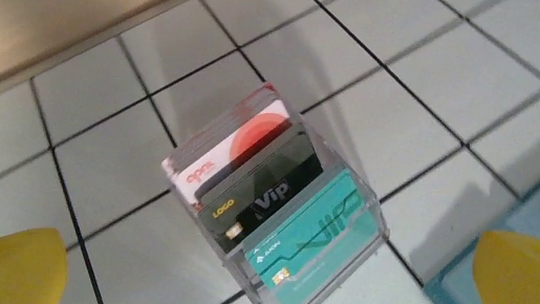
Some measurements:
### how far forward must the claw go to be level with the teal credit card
0.129 m.

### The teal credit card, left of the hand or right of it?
Right.

